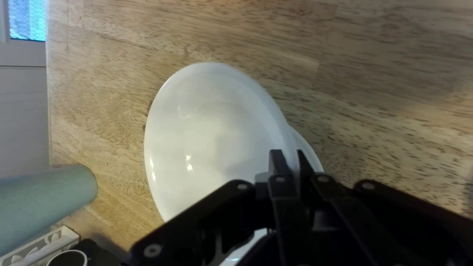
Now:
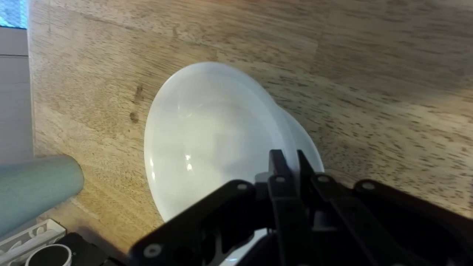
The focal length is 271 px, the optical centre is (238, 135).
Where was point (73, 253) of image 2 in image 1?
[88, 258]
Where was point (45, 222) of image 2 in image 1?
[59, 229]
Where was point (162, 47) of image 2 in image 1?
[174, 64]
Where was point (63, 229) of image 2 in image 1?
[76, 235]
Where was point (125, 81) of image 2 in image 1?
[139, 95]
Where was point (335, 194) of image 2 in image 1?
on the gripper
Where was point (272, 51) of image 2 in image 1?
[276, 69]
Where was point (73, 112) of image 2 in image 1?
[89, 124]
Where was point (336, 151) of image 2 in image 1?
[337, 161]
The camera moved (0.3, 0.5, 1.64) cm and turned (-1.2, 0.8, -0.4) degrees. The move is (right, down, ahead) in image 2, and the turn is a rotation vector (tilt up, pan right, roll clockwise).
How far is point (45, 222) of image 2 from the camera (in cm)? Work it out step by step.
In image 1: (59, 229)
Lens distortion: small
Corrected for the turn = (59, 229) rotated by (1.2, -0.8, 0.4) degrees = (54, 222)
Parallax in x = 54 − 45 = 9 px, too small to triangulate
Depth ≈ 41.4 cm
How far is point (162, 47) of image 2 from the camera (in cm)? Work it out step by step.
In image 1: (174, 64)
Lens distortion: small
Corrected for the turn = (174, 64) rotated by (1.2, -0.8, 0.4) degrees = (170, 57)
Parallax in y = 57 − 47 = 10 px
Pixels from centre = 57 − 135 = -78 px
Depth = (focal length × move down − pixels from centre × move ahead) / parallax = (271 × 0.5 − (-78) × 1.64) / 10 = (135.5 − (-127.92)) / 10 = 263.42 / 10 = 26.3 cm
